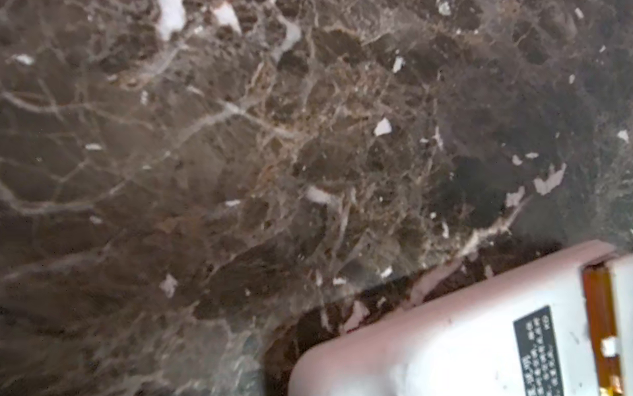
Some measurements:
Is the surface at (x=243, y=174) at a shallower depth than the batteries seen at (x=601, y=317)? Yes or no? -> Yes.
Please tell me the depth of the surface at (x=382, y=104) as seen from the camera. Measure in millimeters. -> 132
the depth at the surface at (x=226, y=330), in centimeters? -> 11
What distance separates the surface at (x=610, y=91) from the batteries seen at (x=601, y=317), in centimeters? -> 10
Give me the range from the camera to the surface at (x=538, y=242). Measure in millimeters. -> 162
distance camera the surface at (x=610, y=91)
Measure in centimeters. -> 19
